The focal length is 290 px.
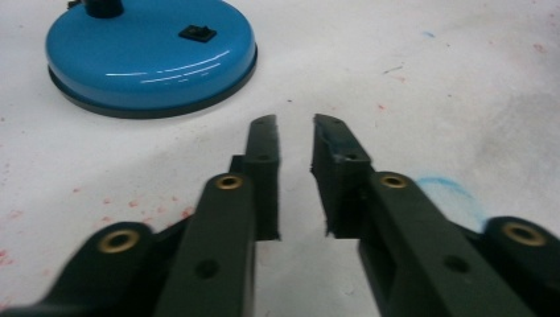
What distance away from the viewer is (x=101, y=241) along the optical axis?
6.1 cm

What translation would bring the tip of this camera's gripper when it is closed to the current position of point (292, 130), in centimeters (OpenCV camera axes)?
(0.3, -1.3, 7.1)

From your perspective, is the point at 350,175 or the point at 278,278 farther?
the point at 278,278

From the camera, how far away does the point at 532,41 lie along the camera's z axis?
0.285 metres

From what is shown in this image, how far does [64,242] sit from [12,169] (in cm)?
5.6

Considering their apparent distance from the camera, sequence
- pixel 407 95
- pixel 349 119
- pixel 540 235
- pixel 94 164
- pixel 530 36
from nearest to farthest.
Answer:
pixel 540 235, pixel 94 164, pixel 349 119, pixel 407 95, pixel 530 36

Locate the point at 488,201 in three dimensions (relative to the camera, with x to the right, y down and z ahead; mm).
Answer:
(113, 23, 155)

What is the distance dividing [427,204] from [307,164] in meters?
0.094

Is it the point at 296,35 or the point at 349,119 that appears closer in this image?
the point at 349,119

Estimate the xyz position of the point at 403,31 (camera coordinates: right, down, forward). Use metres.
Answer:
(0.121, -0.126, 0.280)

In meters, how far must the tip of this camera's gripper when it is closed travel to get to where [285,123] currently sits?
0.077

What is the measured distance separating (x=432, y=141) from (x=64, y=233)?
0.673 ft

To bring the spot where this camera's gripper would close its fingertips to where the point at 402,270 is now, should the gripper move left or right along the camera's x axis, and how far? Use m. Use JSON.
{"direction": "right", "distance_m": 0.021}

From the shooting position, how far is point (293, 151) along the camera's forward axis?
167 mm

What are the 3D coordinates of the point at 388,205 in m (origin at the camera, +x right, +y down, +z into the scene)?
(0.026, 0.011, 0.070)

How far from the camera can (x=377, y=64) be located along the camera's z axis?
236 mm

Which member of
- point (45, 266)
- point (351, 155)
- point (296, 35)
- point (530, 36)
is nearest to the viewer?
point (351, 155)

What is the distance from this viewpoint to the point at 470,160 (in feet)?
0.568

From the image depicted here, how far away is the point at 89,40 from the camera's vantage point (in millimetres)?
181

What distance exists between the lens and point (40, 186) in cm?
14.0

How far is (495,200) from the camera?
0.510ft

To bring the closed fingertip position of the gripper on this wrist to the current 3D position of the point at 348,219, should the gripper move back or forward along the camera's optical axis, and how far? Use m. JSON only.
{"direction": "back", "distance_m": 0.019}

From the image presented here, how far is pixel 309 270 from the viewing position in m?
0.124

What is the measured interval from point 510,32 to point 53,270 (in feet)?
1.365

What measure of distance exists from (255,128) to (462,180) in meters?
0.131

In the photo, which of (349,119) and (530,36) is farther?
(530,36)

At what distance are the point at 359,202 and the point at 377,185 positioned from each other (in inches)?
0.44
